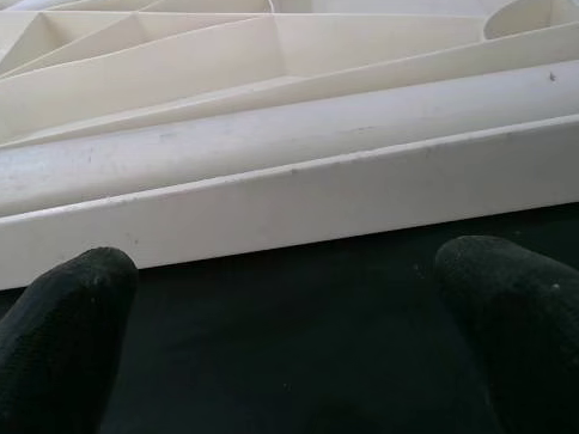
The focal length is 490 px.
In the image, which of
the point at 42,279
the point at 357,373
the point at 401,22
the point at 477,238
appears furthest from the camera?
the point at 401,22

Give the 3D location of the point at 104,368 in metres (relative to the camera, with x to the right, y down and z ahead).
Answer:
(-0.031, 0.025, 0.078)

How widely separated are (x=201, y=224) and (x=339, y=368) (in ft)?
0.18

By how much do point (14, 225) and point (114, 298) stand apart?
0.261 ft

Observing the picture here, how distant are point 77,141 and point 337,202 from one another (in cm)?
9.0

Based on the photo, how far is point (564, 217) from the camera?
14.6 cm

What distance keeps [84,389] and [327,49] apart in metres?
0.16

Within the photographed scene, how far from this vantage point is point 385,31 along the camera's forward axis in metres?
0.18

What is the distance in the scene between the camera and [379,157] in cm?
12.4

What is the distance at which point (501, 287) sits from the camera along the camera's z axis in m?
0.08

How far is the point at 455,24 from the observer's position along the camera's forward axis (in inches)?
6.53

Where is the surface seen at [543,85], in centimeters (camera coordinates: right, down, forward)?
(7.3, -3.8, 13.9)

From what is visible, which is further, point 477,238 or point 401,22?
point 401,22

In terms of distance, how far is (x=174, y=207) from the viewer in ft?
0.44

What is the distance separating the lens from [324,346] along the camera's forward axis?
13.9 centimetres

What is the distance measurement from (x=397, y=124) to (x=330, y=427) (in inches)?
3.37

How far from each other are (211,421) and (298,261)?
56mm

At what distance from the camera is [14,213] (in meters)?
0.15

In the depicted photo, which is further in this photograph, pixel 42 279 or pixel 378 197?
pixel 378 197

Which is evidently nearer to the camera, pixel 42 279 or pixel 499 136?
pixel 42 279

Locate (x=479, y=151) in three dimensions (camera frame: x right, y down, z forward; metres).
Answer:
(0.048, -0.017, 0.124)

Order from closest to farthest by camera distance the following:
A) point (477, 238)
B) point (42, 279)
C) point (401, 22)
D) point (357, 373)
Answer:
point (42, 279), point (477, 238), point (357, 373), point (401, 22)

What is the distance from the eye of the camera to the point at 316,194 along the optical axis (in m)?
0.13
